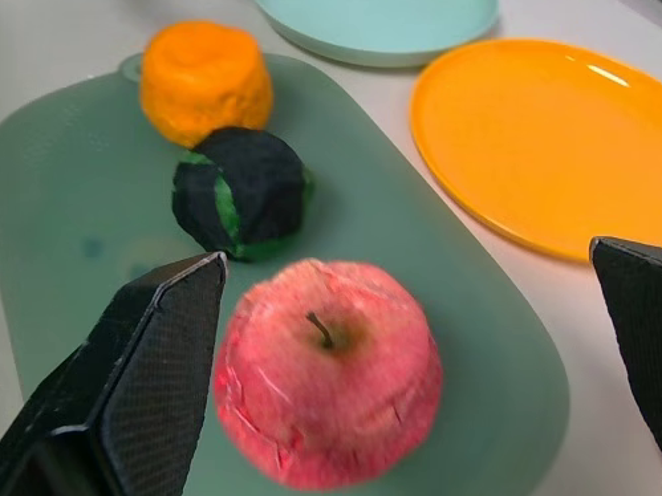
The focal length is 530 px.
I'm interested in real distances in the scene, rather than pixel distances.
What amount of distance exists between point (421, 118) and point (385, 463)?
0.225m

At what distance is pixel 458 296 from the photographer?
0.252 m

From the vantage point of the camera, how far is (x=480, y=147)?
31.9 cm

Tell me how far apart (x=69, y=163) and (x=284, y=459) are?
212 millimetres

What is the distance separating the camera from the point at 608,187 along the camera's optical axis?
30.3cm

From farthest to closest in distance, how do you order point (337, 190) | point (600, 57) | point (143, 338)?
point (600, 57) → point (337, 190) → point (143, 338)

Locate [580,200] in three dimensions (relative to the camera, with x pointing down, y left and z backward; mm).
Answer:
(-27, -144, -294)

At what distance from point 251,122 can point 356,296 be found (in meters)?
0.145

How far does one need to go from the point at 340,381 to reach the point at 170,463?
8.6 cm

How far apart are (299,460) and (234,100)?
0.179 m

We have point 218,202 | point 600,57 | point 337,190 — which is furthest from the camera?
point 600,57

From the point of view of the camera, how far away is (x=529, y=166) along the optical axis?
0.311 metres

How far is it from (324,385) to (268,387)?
0.053ft

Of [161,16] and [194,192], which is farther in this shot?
[161,16]

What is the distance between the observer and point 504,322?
0.244 m

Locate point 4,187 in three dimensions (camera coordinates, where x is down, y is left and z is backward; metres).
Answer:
(-0.031, 0.168, -0.275)

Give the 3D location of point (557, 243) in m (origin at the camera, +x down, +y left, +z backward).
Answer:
(-0.002, -0.119, -0.269)

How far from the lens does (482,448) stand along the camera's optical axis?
207 millimetres

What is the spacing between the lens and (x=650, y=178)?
309 mm

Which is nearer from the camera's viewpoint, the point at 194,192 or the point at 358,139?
the point at 194,192

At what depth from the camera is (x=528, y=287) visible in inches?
10.18

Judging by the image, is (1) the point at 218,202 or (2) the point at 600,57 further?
(2) the point at 600,57

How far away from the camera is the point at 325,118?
327mm
